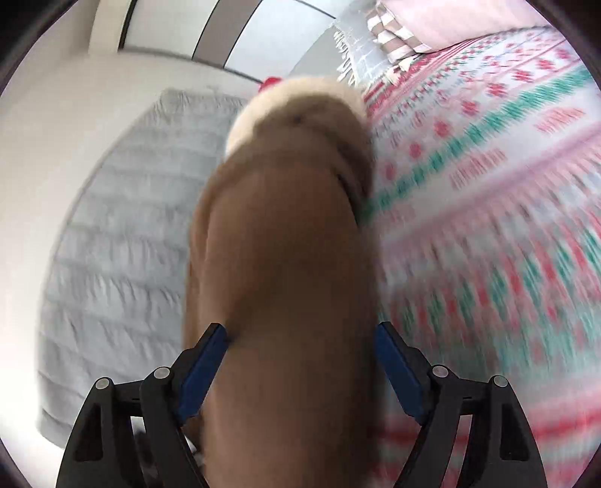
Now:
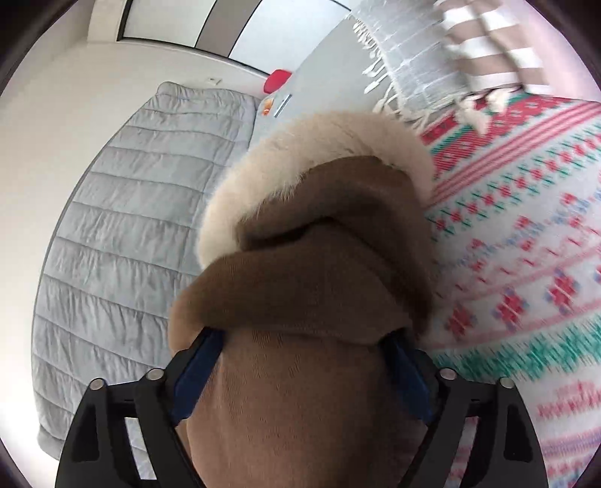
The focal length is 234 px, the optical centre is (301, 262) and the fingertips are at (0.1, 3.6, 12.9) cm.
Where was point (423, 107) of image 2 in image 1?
[368, 81]
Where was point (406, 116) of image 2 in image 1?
[358, 89]
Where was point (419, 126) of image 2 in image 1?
[364, 92]
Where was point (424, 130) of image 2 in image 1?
[367, 93]
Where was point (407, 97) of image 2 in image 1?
[360, 79]
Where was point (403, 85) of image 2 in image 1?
[359, 72]
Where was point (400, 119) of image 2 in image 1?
[353, 90]
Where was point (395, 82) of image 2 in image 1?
[355, 71]
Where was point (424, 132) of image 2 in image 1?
[367, 94]
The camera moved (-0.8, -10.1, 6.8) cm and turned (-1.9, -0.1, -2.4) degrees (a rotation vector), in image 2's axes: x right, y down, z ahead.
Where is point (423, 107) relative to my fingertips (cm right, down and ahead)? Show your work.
In image 1: (368, 81)
Lens distortion: too large to triangulate
Depth by eye ≈ 14.1 cm
Right of the camera ≈ 10.1 cm
Down from the camera ≈ -12.8 cm
From the fingertips = (right, down, depth) - fingertips = (10.1, -12.8, 14.1) - (0.1, 3.6, 12.9) = (10.0, -16.4, 1.2) cm
Between the fingers? no
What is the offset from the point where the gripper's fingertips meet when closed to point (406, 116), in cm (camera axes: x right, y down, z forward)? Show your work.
In image 1: (358, 89)
Lens distortion: large, but it mostly cancels out here
Corrected for the turn = (358, 89) rotated by (1.9, 0.1, 2.4) degrees = (367, 79)
Disparity in x = 367 - 406 = -39 px
Pixels from centre = 367 - 301 = 66 px
Depth = (focal length · move right - pixels from centre · move ahead) / disparity = (234 · (-0.8) - 66 · 6.8) / (-39) = (-187.2 - 448.8) / (-39) = -636 / (-39) = 16.3 cm
Right of the camera ≈ 9.4 cm
Down from the camera ≈ -13.0 cm
From the fingertips = (right, down, depth) - fingertips = (9.4, -13.0, 16.3) - (0.1, 3.6, 12.9) = (9.3, -16.6, 3.4) cm
Between the fingers? no
